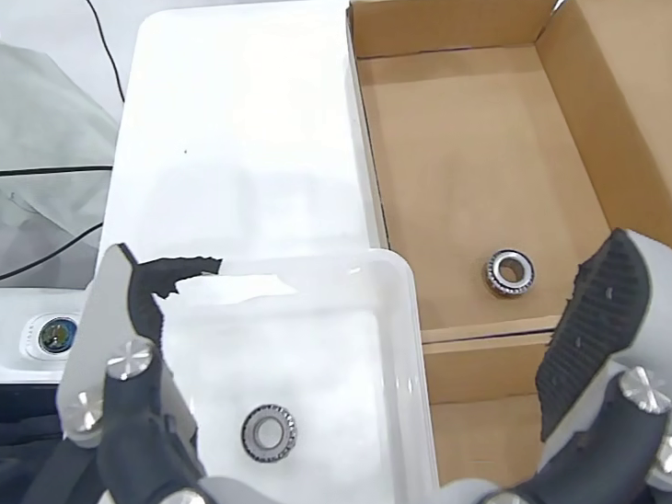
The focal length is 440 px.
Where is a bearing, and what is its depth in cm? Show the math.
Position in the image: (268, 433)
Edge pixels: (269, 404), (269, 463)
Span in pixels = 463 − 404 = 59 px
Physical span ≈ 3.8 cm
Depth = focal length × physical span ÷ span in pixels = 440 × 3.8 ÷ 59 = 28.3 cm
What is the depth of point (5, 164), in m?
0.50
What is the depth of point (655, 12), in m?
0.38
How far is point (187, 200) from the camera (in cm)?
38.7
